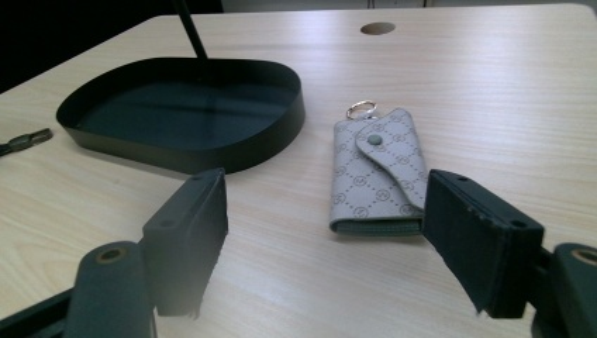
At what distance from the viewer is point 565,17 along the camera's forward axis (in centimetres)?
36.0

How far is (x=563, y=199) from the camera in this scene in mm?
192

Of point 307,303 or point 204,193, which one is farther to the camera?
point 307,303

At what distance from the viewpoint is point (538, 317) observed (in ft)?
0.208

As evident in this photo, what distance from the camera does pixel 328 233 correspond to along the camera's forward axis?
20.2 centimetres

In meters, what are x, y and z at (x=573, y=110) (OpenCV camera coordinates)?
(0.224, -0.047, 0.247)

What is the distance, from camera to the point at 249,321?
0.169 meters

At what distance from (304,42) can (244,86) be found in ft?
0.433

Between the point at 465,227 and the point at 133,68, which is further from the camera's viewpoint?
the point at 133,68

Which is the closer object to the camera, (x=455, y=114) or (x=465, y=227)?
(x=465, y=227)

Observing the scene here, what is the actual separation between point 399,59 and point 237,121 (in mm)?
201

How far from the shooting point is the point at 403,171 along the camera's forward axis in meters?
0.194

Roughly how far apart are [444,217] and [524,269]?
0.080 feet

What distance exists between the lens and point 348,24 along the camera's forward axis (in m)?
0.458

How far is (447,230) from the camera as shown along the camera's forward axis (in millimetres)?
86

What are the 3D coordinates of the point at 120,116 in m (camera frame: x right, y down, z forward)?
(-0.214, -0.063, 0.367)

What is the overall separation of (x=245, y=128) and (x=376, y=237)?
169 millimetres

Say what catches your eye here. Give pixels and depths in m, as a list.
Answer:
- grey key pouch [379, 172]: 0.203 m
- tray [183, 151]: 0.246 m
